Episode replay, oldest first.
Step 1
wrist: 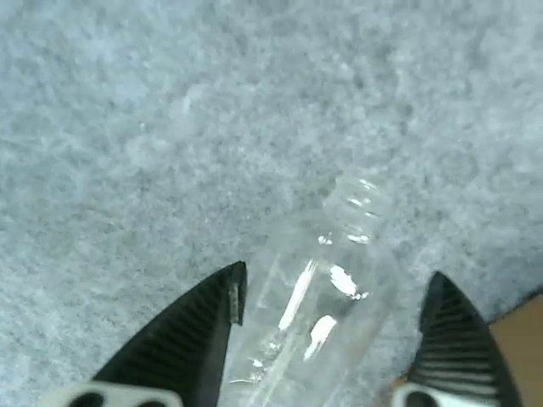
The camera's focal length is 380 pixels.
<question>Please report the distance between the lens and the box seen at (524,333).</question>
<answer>129 millimetres.</answer>
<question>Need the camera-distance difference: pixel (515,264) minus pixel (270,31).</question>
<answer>28 millimetres, approximately.</answer>
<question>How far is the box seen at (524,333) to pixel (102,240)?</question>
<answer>Around 150 millimetres, point to point.</answer>
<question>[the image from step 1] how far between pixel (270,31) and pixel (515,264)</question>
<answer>About 111 millimetres apart.</answer>
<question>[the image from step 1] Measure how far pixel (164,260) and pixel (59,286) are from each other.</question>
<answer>Approximately 45 millimetres.</answer>
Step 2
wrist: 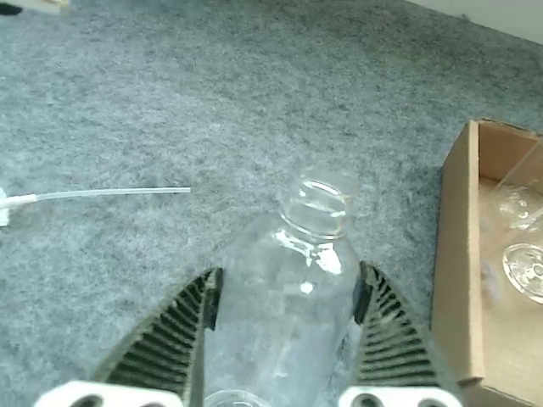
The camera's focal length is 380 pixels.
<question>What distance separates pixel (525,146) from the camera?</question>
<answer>230 millimetres.</answer>
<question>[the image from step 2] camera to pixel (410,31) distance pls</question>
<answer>Somewhere near 355 millimetres.</answer>
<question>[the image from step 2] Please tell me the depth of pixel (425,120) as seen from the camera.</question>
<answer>Pixel (425,120) sits about 286 millimetres away.</answer>
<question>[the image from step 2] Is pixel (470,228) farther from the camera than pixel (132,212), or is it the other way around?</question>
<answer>Pixel (132,212) is deeper.</answer>
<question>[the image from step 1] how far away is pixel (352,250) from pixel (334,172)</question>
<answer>I'd say 30 millimetres.</answer>
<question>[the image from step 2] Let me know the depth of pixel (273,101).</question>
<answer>Its depth is about 281 millimetres.</answer>
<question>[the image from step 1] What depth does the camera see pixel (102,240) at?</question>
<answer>I'd estimate 138 millimetres.</answer>
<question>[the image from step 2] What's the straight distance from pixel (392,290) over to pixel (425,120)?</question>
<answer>They're about 207 millimetres apart.</answer>
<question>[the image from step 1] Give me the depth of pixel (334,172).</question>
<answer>121 millimetres.</answer>
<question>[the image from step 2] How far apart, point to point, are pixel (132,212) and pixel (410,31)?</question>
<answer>297 millimetres or so.</answer>
